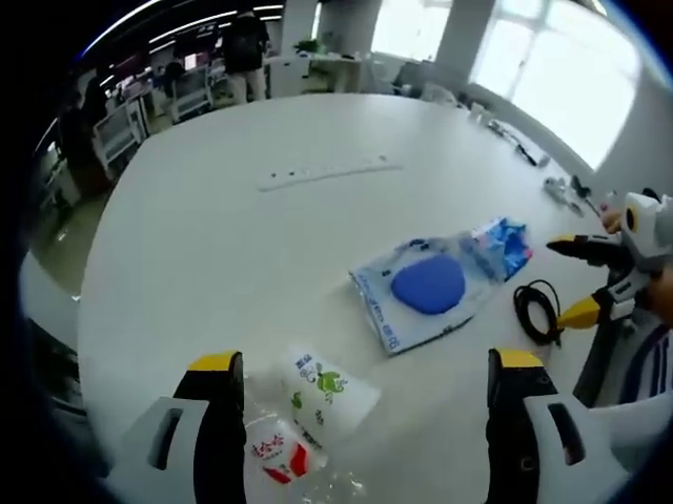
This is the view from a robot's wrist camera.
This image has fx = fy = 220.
* **point [279, 401] depth value:** 5.8 inches
* **the long white strip seen at [329, 171] depth value:** 15.5 inches
* **point [468, 127] depth value:** 30.8 inches
* **the cup seen at [326, 391] depth value:** 5.7 inches
* **point [319, 74] depth value:** 123.4 inches
* **point [405, 79] depth value:** 71.5 inches
* **nearer of point [267, 355] and point [319, 71]:** point [267, 355]
